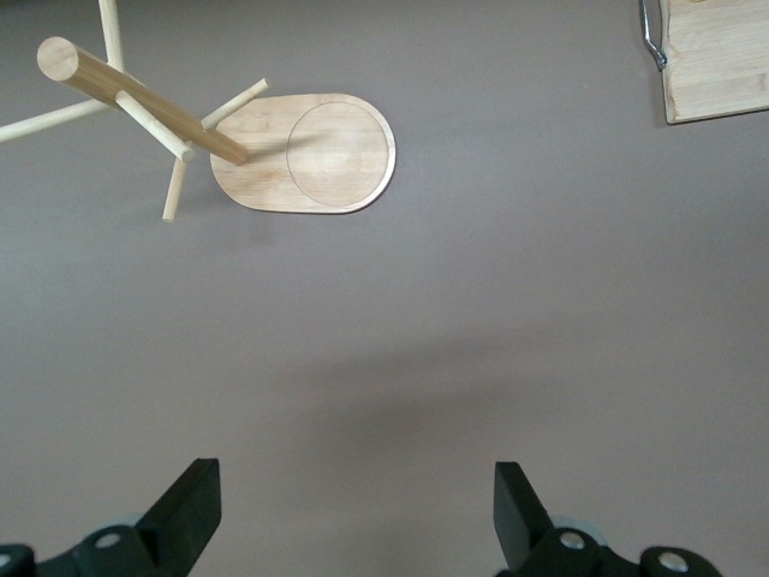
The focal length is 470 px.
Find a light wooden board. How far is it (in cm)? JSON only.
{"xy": [321, 149], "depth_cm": 54.0}
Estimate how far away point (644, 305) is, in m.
0.548
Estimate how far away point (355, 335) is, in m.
0.570
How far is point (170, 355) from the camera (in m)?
0.585
